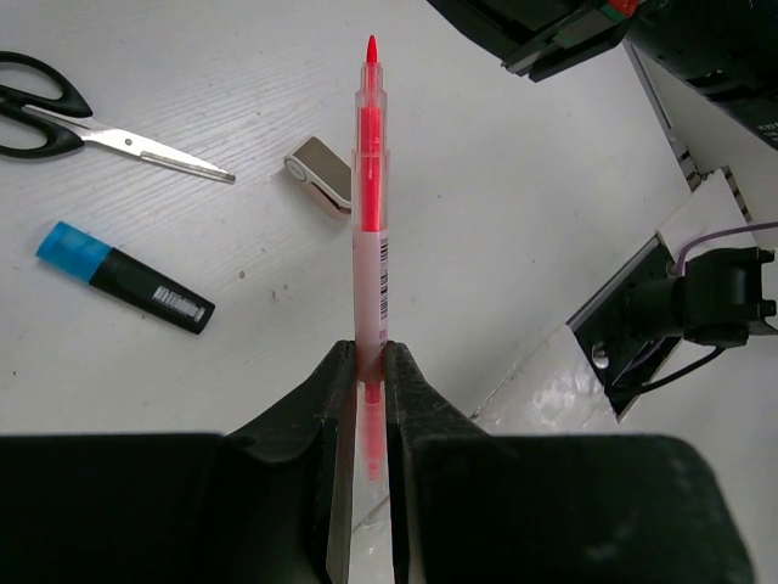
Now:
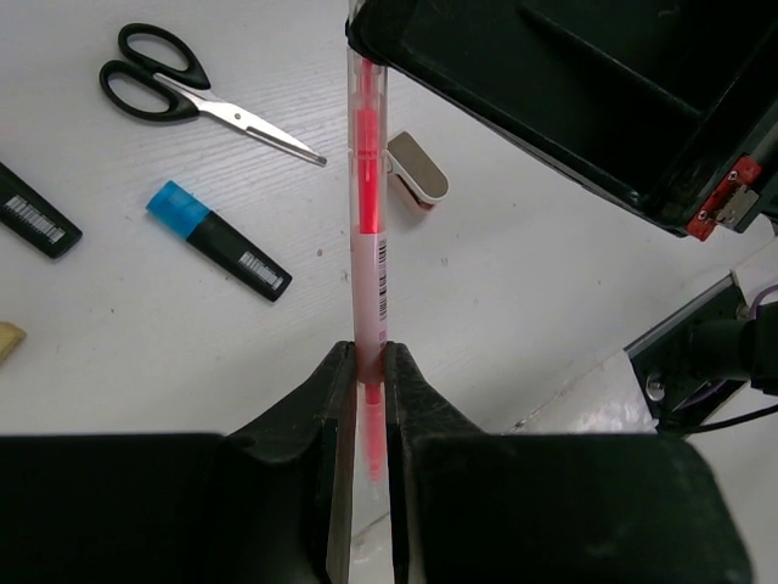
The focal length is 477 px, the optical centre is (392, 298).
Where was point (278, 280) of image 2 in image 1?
[200, 311]
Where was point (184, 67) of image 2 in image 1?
[57, 95]
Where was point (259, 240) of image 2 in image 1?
[172, 271]
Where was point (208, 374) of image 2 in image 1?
[137, 422]
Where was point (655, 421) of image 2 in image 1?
[603, 387]
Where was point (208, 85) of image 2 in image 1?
[89, 112]
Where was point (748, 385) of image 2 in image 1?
[682, 339]
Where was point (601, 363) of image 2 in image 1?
[546, 340]
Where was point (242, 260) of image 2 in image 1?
[156, 296]
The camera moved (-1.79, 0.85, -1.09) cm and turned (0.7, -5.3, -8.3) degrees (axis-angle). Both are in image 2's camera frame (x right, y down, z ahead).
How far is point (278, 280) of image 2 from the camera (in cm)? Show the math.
Same point in image 1: (200, 311)
Lens distortion: small
Corrected for the turn = (200, 311) rotated by (-0.7, 5.3, 8.3) degrees = (249, 292)
Disparity in x = 249 - 278 = -29 px
Pixels from centre = 249 - 392 = -143 px
Depth = (focal length × move right - pixels from centre × move ahead) / disparity = (477 × (-1.79) - (-143) × (-1.09)) / (-29) = (-853.83 - 155.87) / (-29) = -1009.7 / (-29) = 34.8 cm
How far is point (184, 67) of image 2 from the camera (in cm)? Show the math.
Same point in image 1: (57, 95)
Lens distortion: small
Corrected for the turn = (57, 95) rotated by (-0.7, 5.3, 8.3) degrees = (150, 72)
Disparity in x = 150 - 184 = -34 px
Pixels from centre = 150 - 392 = -242 px
Depth = (focal length × move right - pixels from centre × move ahead) / disparity = (477 × (-1.79) - (-242) × (-1.09)) / (-34) = (-853.83 - 263.78) / (-34) = -1117.61 / (-34) = 32.9 cm
